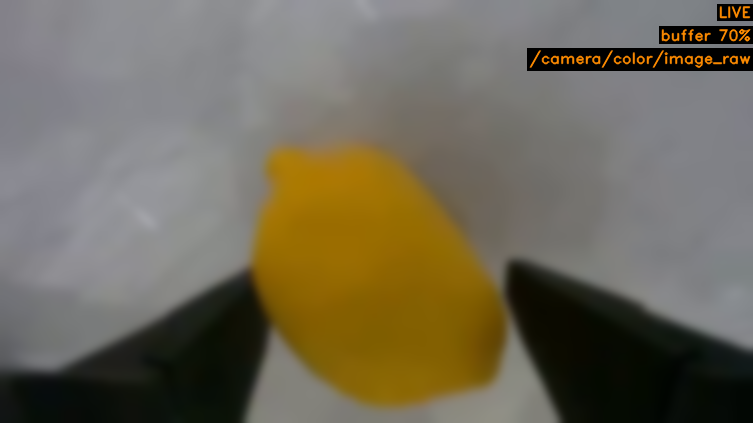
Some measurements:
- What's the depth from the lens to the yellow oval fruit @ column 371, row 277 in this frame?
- 82 mm.
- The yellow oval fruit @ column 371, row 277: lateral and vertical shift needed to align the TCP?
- Left: 5 mm; up: 15 mm.
